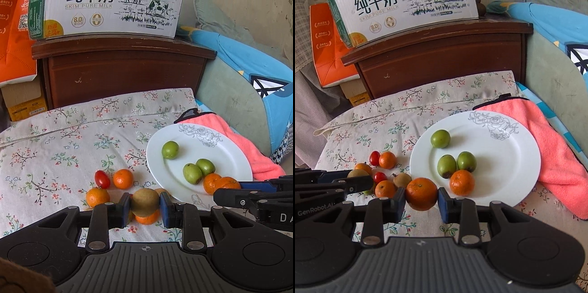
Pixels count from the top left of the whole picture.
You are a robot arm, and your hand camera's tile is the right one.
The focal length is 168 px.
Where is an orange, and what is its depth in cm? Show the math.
Pixel: (421, 193)
Endpoints: (421, 177), (421, 210)
Apparent size = 210 - 177 = 33 px
Actual size: about 2.8 cm
Depth = focal length * actual size / apparent size = 168 * 2.8 / 33 = 14.3 cm
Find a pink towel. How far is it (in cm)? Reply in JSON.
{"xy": [558, 158], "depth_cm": 18.9}
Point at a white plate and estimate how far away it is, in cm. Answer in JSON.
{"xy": [502, 162], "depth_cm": 22.7}
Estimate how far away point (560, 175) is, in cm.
16.5
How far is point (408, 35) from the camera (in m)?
0.305
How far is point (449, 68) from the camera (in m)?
0.379
